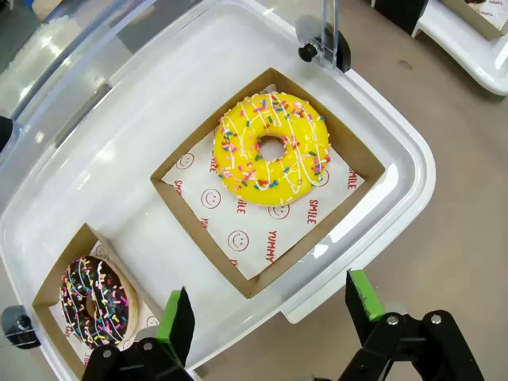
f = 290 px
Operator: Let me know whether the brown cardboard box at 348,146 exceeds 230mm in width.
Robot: Nope
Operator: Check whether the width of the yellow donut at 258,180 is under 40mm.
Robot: Nope
